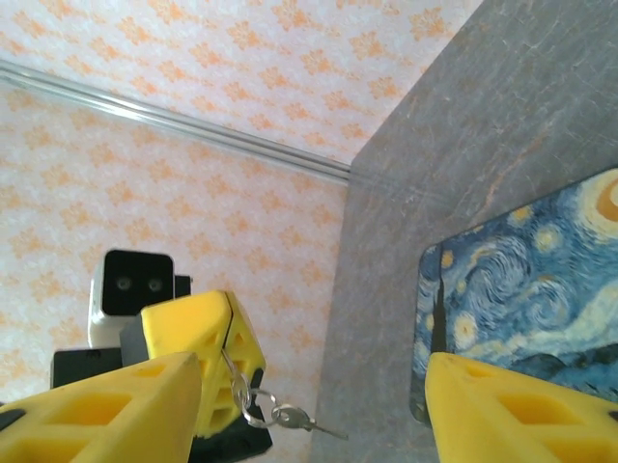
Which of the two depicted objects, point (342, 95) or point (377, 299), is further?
point (342, 95)

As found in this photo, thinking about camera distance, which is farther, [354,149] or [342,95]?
[354,149]

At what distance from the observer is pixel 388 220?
57.8 cm

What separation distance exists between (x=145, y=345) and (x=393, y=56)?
57.4 centimetres

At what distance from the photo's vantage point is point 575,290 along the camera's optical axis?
0.551 feet

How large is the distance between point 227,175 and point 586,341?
0.779 metres

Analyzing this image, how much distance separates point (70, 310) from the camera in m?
0.687

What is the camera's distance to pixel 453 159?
0.442 meters

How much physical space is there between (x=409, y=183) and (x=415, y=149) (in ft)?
0.178

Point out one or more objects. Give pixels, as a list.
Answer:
- key ring [253, 403]

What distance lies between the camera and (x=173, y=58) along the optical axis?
679mm

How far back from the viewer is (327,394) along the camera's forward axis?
2.101 ft

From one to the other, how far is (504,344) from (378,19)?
0.493 m

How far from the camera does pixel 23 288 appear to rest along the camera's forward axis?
0.676 meters

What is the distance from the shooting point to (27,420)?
0.063m

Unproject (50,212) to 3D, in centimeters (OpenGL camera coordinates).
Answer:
(-51.0, 3.0, -72.6)

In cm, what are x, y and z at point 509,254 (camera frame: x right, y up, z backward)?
(11.1, -1.5, -21.2)

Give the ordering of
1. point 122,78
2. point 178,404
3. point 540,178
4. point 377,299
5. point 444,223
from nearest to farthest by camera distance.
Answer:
point 178,404 < point 540,178 < point 444,223 < point 377,299 < point 122,78
